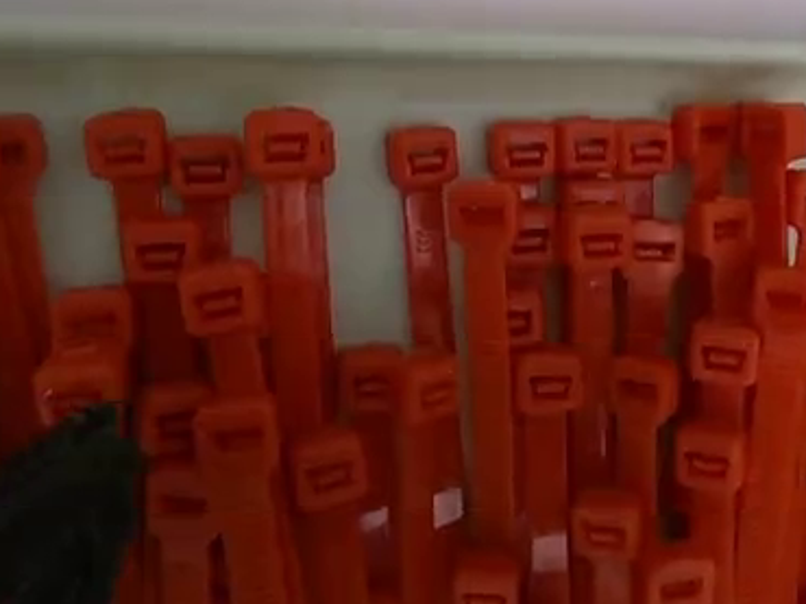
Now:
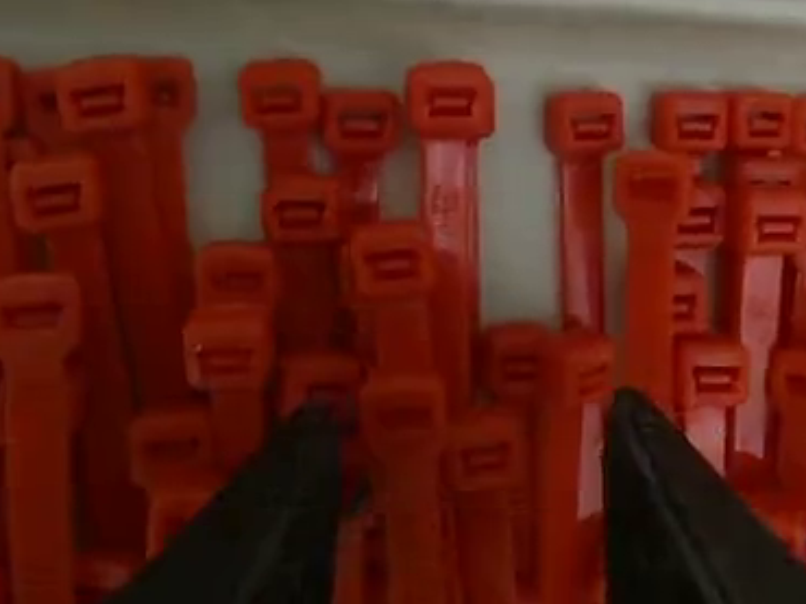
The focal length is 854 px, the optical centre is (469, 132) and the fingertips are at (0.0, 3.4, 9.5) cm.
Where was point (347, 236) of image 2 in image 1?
[178, 279]
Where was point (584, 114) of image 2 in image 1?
[420, 149]
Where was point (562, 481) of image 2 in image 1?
[417, 492]
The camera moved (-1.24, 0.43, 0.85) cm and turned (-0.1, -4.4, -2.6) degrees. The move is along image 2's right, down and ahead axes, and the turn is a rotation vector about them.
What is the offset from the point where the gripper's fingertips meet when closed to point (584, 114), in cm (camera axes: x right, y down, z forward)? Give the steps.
In image 1: (420, 149)
Lens distortion: small
Without the rotation = (420, 149) rotated by (0.1, 4.4, 2.6) degrees = (485, 147)
Shift in x = 485 − 584 = -99 px
Pixels from centre = 485 − 469 = 16 px
Depth = (focal length × move right − pixels from centre × move ahead) / shift = (854 × (-1.24) − 16 × 0.85) / (-99) = (-1058.96 − 13.6) / (-99) = -1072.56 / (-99) = 10.8 cm
Right of the camera = (x − centre x) × depth / focal length = (584 − 469) × 10.8 / 854 = 1.5 cm
Down from the camera = (y − centre y) × depth / focal length = (114 − 132) × 10.8 / 854 = -0.2 cm
Offset = (right, down, depth) − fingertips = (1.5, -0.2, 10.8) − (0.0, 3.4, 9.5) = (1.5, -3.6, 1.3) cm
If I closed now, would that point be between the fingertips? no
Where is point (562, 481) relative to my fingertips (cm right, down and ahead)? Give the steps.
In image 1: (417, 492)
Lens distortion: small
Without the rotation = (417, 492) rotated by (0.1, 4.4, 2.6) degrees = (466, 488)
Shift in x = 466 − 562 = -96 px
Pixels from centre = 466 − 469 = -3 px
Depth = (focal length × move right − pixels from centre × move ahead) / shift = (854 × (-1.24) − (-3) × 0.85) / (-96) = (-1058.96 − (-2.55)) / (-96) = -1056.41 / (-96) = 11.0 cm
Right of the camera = (x − centre x) × depth / focal length = (562 − 469) × 11.0 / 854 = 1.2 cm
Down from the camera = (y − centre y) × depth / focal length = (481 − 132) × 11.0 / 854 = 4.5 cm
Offset = (right, down, depth) − fingertips = (1.2, 4.5, 11.0) − (0.0, 3.4, 9.5) = (1.2, 1.1, 1.5) cm
If I closed now, would that point be between the fingertips? maybe
